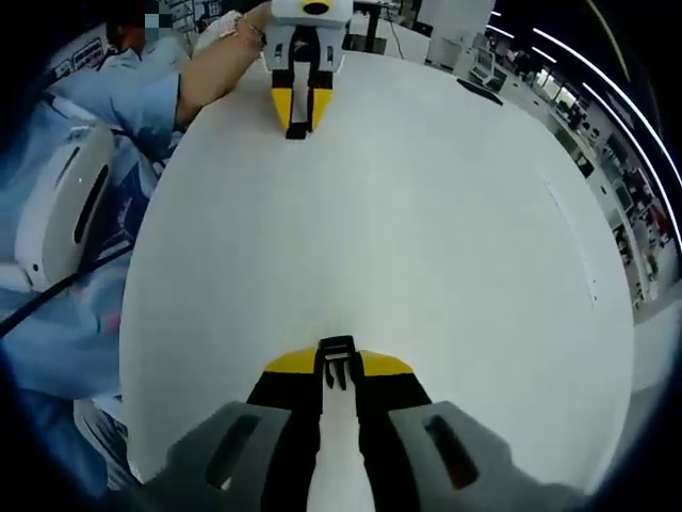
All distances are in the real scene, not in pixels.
how far away is point (x=404, y=232) from point (x=196, y=160)
Tell me briefly.
Around 8.3 in.

What is the depth value of point (x=204, y=289)? Answer in a sentence.
Point (x=204, y=289) sits about 5.2 in away.

How far does the camera sit from point (x=208, y=249)? Answer in a sentence.
It's 5.7 in away.

